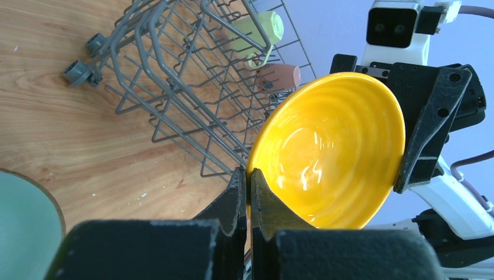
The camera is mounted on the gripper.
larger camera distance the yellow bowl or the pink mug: pink mug
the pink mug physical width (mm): 68
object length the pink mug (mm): 116
